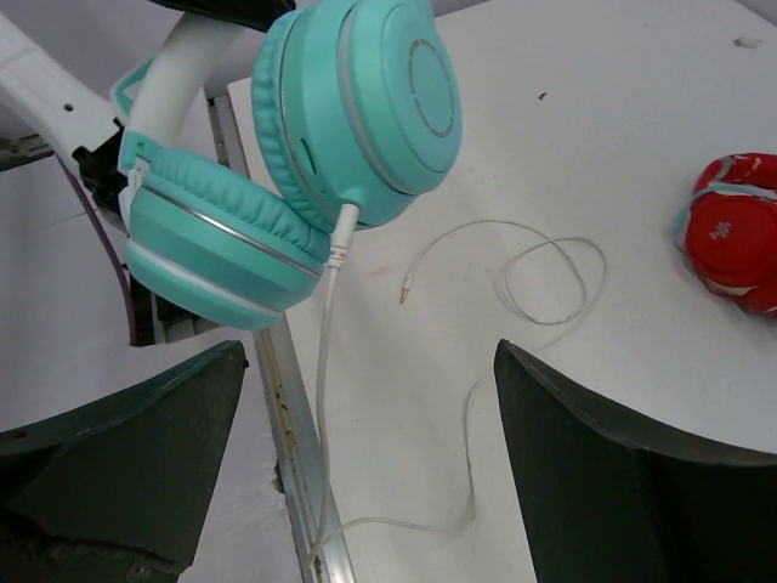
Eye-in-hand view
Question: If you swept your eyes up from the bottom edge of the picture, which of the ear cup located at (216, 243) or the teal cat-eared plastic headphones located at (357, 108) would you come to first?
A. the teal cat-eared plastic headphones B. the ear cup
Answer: B

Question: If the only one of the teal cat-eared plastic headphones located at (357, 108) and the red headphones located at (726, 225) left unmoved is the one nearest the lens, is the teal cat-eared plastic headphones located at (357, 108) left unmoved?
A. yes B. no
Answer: A

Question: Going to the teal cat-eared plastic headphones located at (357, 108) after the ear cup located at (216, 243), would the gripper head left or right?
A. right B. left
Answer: A

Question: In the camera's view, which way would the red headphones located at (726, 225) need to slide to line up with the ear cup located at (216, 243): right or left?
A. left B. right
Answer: A

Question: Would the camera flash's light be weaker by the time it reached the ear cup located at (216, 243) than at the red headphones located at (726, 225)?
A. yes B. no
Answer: B

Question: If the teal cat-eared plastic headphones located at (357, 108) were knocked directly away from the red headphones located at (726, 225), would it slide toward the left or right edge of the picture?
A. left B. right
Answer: A

